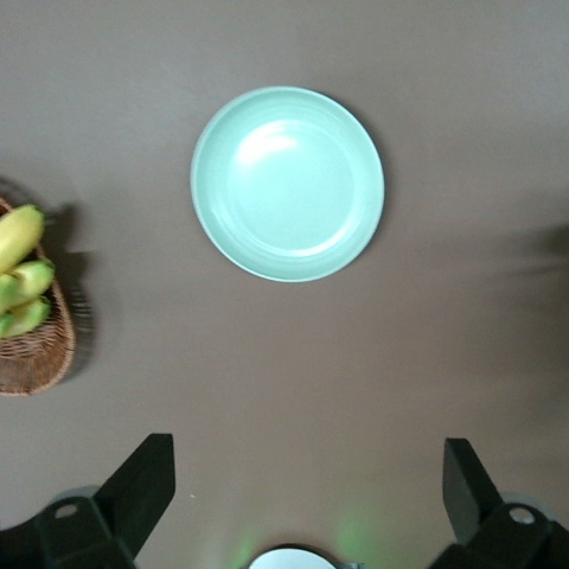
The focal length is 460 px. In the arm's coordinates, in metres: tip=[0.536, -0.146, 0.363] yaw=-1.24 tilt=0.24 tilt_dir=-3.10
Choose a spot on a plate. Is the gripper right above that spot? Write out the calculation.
Plate: pixel (288, 180)
Spot straight below the gripper: (350, 247)
Gap right in the image ≈ -0.066 m
Gap up in the image ≈ 0.070 m
Image right, in the arm's axes = (cos(yaw), sin(yaw)) = (cos(-1.24), sin(-1.24)) = (0.325, -0.946)
Image up, in the arm's axes = (-sin(yaw), cos(yaw)) = (0.946, 0.325)
Move = gap right × image right + gap up × image up = -0.066 × (0.325, -0.946) + 0.070 × (0.946, 0.325) = (0.045, 0.085) m
Goal = tip + move = (0.536, -0.146) + (0.045, 0.085) = (0.581, -0.061) m
Length of the move = √(0.045² + 0.085²) = 0.096 m
Lined up (within 0.02 m)? 0.096 ≥ 0.02, so no
